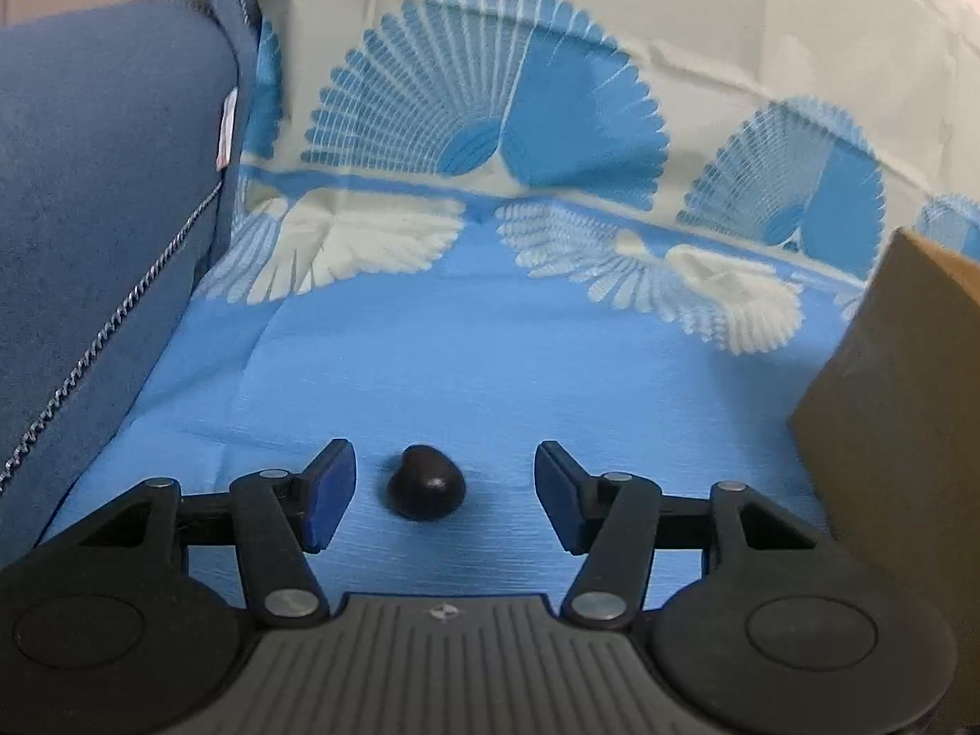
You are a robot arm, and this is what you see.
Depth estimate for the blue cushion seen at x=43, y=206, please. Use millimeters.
about 142 millimeters
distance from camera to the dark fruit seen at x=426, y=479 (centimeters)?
about 18.3 centimeters
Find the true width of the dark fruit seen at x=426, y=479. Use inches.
about 1.1 inches
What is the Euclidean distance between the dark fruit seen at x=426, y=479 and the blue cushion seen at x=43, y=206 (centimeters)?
about 17.4 centimeters
